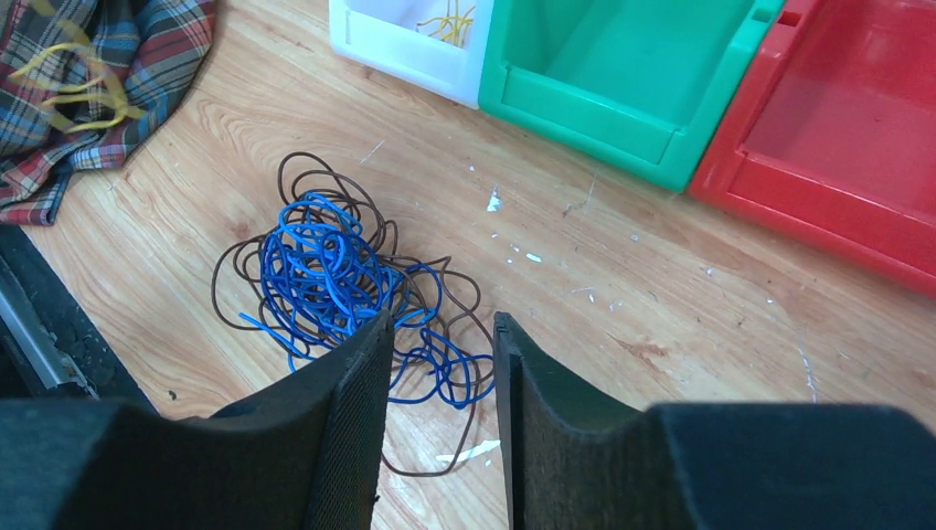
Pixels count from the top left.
Q1. Toward which side of the frame must the green bin at (613, 74) be moved to get to the white bin at (379, 38)? Say left or right.
A1. left

Q2. To line the gripper up with the plaid cloth at (147, 33) along the image's horizontal axis, should it move left or right?
A2. left

